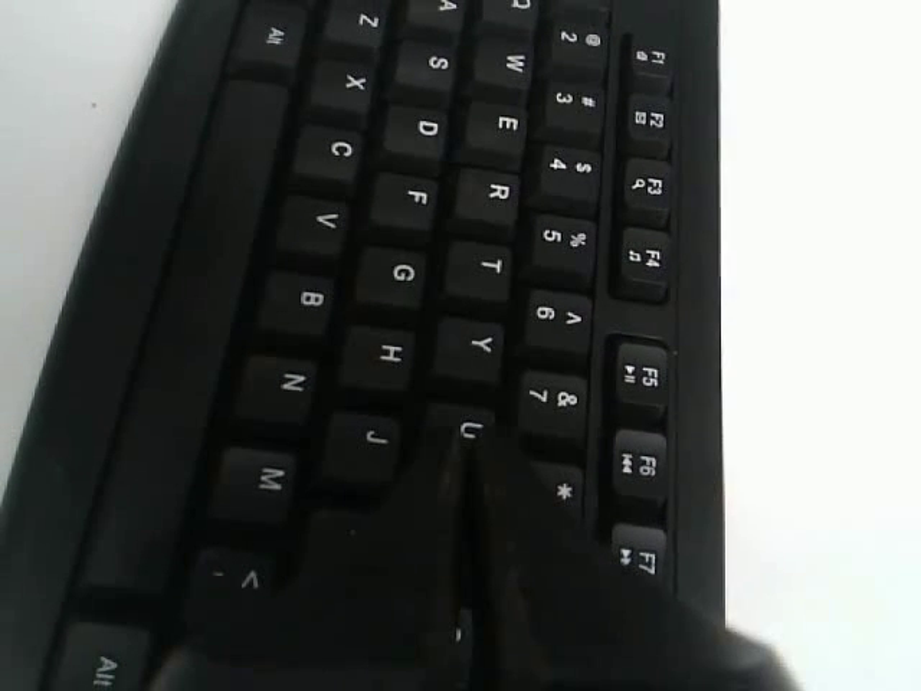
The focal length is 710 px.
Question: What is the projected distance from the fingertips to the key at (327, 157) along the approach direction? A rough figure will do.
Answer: Approx. 7 cm.

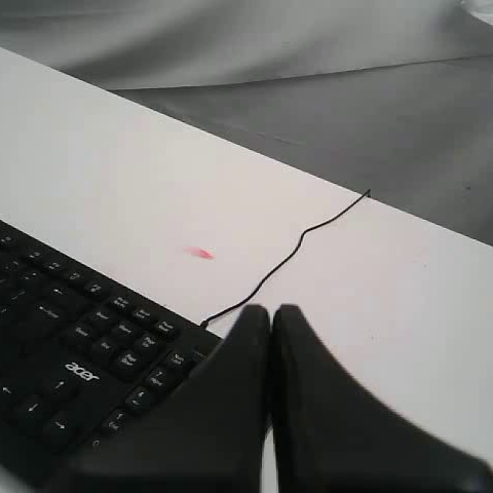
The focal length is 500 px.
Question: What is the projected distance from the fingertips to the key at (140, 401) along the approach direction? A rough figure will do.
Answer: Approx. 13 cm.

